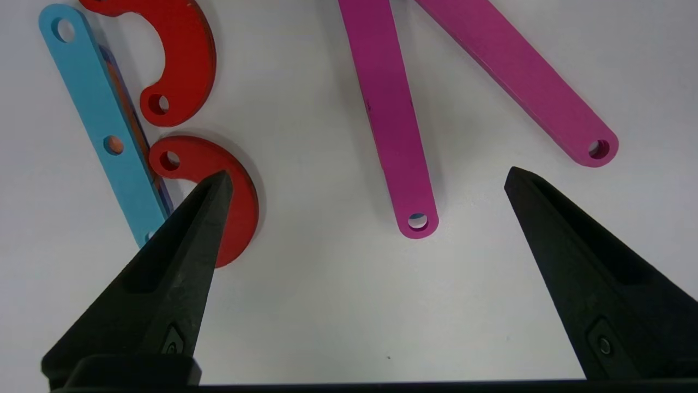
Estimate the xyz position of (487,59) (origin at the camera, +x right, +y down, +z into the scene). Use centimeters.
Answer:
(6.0, -5.7, 14.9)

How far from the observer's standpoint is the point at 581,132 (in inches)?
6.18

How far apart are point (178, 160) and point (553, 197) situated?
0.539ft

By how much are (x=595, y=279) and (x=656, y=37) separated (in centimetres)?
13.2

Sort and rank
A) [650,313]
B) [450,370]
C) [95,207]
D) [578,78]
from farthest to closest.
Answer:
[450,370]
[95,207]
[578,78]
[650,313]

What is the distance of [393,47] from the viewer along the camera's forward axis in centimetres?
14.4

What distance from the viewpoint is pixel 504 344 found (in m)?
0.203

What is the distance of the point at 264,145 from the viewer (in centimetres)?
17.3

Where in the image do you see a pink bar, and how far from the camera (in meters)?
(393, 125), 0.155 meters

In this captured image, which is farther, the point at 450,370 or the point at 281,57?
the point at 450,370

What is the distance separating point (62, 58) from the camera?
151 mm

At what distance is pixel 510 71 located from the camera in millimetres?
150

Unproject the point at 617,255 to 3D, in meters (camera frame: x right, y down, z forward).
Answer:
(0.064, 0.014, 0.082)

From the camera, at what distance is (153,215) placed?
0.175m

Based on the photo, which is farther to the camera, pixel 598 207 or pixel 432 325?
pixel 432 325

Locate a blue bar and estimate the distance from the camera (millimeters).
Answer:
(103,120), 160 millimeters

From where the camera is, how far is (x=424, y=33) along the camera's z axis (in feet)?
0.498

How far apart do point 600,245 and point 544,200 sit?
1.9 cm
